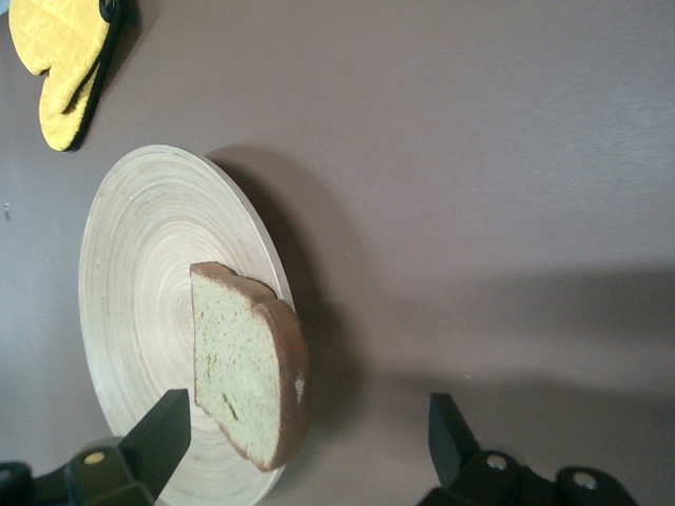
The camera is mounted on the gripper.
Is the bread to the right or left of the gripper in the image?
Left.

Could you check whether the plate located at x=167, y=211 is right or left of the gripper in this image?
Left.

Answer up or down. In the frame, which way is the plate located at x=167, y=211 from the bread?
Up.

